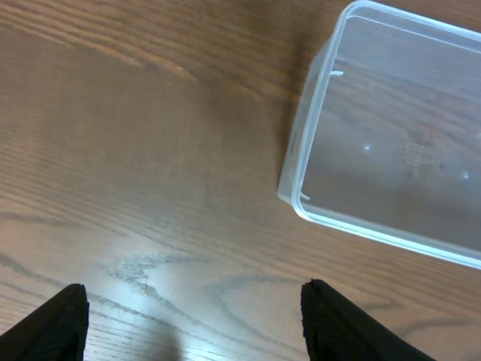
Q: Moving forward 10 centimeters along where it's aimed, does the hand stay short of the container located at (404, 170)? Return a boolean.
A: True
Q: Would you say the container is left or right of the gripper?
A: Right.
